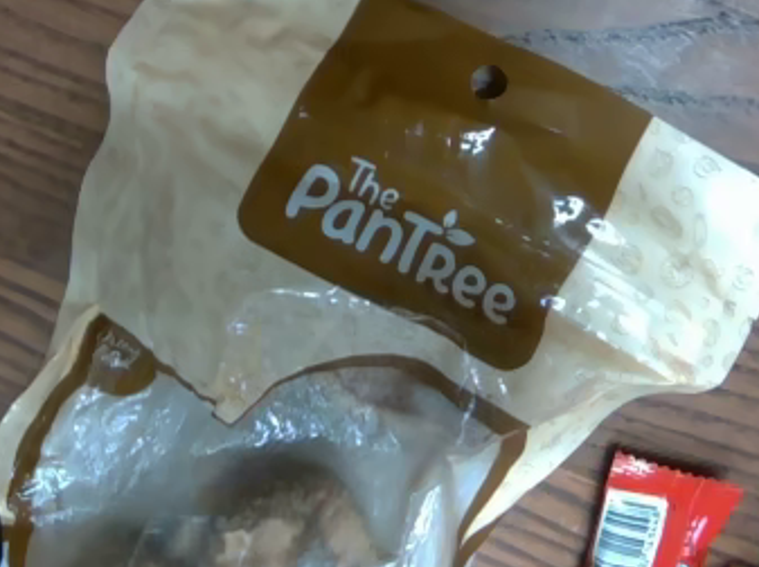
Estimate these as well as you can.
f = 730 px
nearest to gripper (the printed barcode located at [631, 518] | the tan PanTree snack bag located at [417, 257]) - the tan PanTree snack bag
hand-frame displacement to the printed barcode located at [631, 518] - right by 6.8 cm, down by 6.8 cm, forward by 7.1 cm
